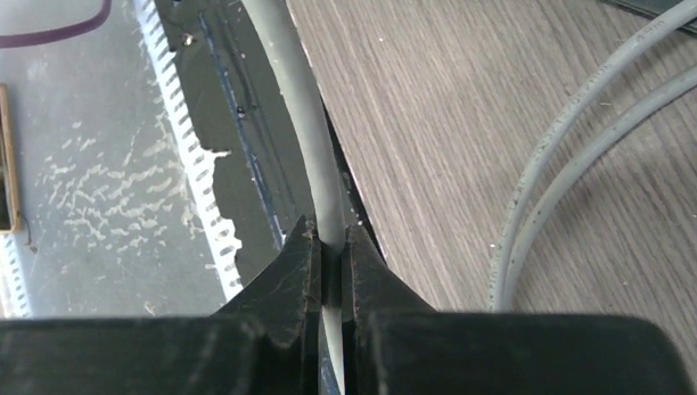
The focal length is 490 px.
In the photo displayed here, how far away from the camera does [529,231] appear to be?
20.7cm

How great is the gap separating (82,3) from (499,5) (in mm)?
383

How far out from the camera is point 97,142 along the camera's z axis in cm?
42.4

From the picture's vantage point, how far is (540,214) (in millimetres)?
203

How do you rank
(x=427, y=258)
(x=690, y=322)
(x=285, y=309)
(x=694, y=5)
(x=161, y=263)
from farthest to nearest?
(x=161, y=263), (x=427, y=258), (x=690, y=322), (x=694, y=5), (x=285, y=309)

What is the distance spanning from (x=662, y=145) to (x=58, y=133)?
49.1cm

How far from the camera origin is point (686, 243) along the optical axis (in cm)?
17.8

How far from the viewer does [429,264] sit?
242mm

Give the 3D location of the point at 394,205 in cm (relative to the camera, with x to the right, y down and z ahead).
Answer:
(2.3, 0.4, 25.1)

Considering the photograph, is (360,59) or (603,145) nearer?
(603,145)

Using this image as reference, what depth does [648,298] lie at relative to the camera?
0.19 meters

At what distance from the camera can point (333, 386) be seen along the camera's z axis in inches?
3.39

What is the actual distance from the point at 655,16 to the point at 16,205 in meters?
0.60

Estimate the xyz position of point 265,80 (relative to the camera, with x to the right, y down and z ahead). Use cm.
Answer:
(-5.0, -7.2, 29.7)

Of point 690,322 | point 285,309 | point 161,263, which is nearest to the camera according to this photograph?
point 285,309

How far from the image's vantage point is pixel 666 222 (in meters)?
0.18

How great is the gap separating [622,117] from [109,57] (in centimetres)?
38.2

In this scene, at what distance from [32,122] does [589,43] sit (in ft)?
1.73

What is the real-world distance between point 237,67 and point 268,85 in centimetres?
3.1

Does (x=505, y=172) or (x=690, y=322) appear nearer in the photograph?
(x=690, y=322)

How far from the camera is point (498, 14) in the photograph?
0.688 feet

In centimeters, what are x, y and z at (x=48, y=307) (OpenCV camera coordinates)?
(-31.1, 11.4, 50.9)

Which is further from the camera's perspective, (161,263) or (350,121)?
(161,263)
